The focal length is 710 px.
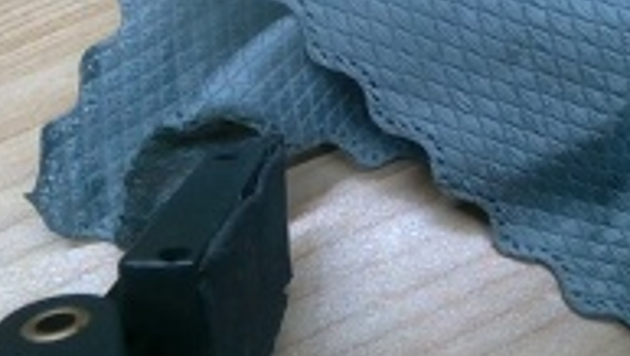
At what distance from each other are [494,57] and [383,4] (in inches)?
0.74

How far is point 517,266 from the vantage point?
0.107 m

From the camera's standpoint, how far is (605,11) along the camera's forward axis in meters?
0.102

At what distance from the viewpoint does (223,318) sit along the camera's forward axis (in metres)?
0.071

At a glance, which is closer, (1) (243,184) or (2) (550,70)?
(1) (243,184)

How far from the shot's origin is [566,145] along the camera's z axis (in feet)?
0.347

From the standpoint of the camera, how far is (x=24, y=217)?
0.121 meters

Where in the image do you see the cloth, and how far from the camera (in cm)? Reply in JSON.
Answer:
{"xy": [563, 37], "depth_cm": 10.3}

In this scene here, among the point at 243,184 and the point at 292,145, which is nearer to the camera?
the point at 243,184

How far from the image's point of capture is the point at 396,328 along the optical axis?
0.105 meters

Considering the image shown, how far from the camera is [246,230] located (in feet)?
0.253

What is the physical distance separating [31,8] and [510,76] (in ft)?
0.305

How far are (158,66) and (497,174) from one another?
5.4cm

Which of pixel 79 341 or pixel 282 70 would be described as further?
pixel 282 70

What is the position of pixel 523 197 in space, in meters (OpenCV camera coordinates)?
(0.033, 0.003, 0.109)

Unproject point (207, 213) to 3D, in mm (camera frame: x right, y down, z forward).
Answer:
(-11, 4, 75)

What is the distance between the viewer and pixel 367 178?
0.384 ft
